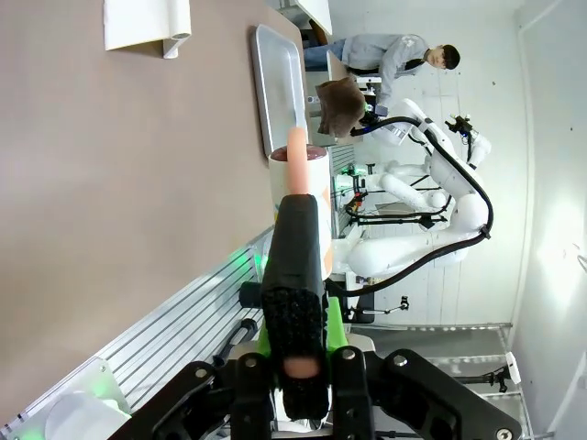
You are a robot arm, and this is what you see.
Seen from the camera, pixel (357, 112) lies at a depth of 80 centimetres.
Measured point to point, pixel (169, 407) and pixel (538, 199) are 383 centimetres apart.
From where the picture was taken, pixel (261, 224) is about 75 centimetres away.
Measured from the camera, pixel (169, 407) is 9 centimetres away.
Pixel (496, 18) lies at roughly 261 centimetres from the camera.
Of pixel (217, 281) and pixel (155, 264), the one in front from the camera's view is pixel (155, 264).
